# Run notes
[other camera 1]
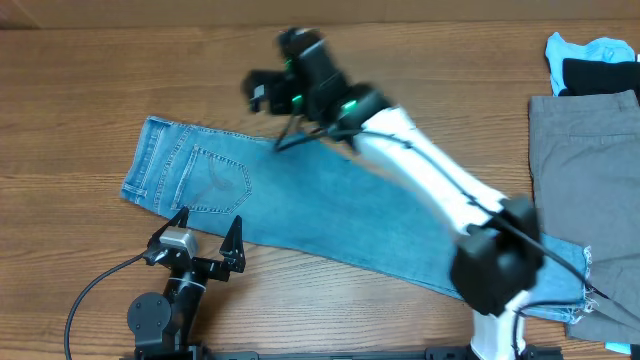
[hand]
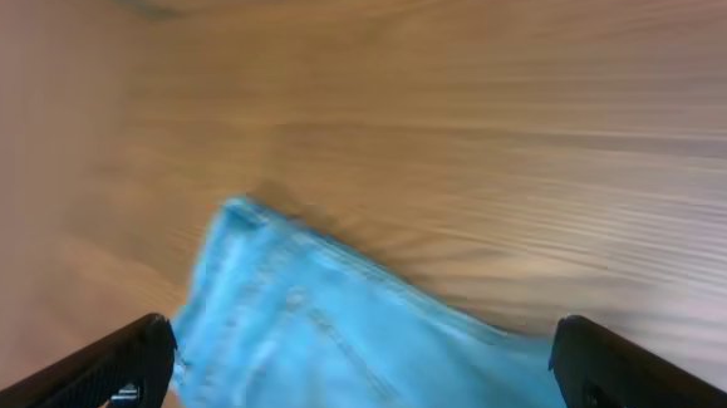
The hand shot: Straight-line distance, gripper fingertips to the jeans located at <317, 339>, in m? 0.251
